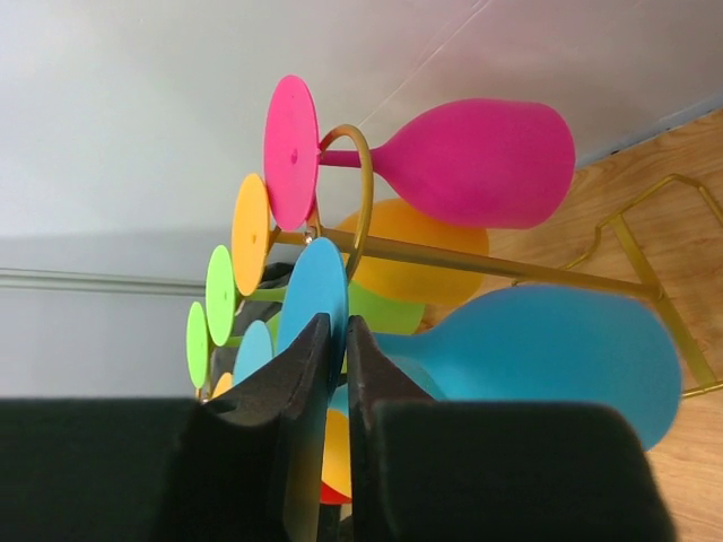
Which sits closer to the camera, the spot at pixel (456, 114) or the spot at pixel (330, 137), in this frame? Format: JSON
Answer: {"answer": "spot at pixel (330, 137)"}
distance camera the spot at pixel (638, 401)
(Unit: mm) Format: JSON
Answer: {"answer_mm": 193}
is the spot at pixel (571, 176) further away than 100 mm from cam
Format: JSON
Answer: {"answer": true}
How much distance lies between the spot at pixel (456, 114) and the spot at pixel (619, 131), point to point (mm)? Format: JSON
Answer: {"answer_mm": 235}
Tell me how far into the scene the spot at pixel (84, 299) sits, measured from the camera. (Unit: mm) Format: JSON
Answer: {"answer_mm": 858}
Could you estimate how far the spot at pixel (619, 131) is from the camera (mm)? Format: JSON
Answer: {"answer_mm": 397}
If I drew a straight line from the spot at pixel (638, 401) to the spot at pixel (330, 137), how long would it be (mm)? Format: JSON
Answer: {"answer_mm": 180}
